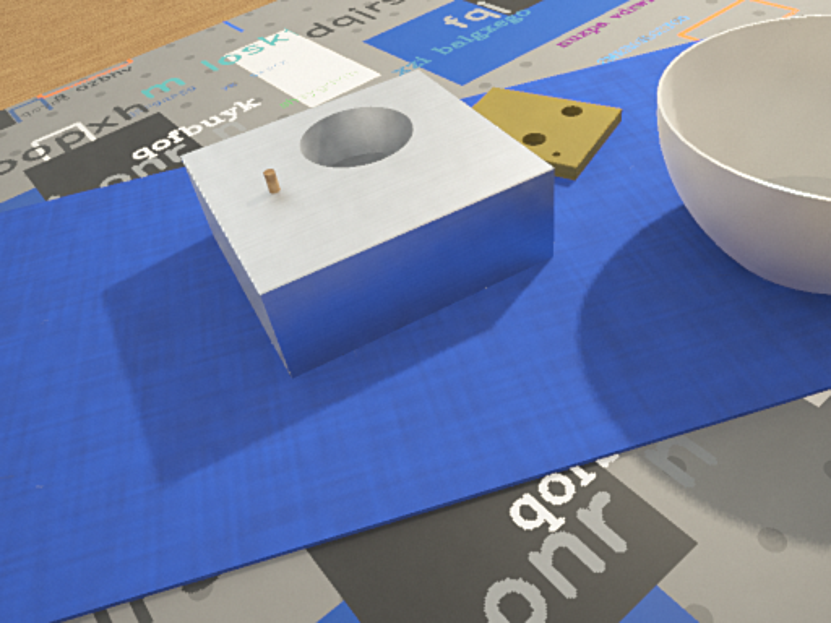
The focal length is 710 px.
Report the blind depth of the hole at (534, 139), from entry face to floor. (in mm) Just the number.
6
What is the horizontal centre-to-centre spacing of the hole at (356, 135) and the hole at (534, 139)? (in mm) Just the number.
97
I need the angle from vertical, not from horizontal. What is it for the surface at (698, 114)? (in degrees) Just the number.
24
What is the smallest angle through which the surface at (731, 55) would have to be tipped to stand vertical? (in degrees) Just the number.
10
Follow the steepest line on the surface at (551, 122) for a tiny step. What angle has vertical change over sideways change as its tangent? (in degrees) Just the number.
0
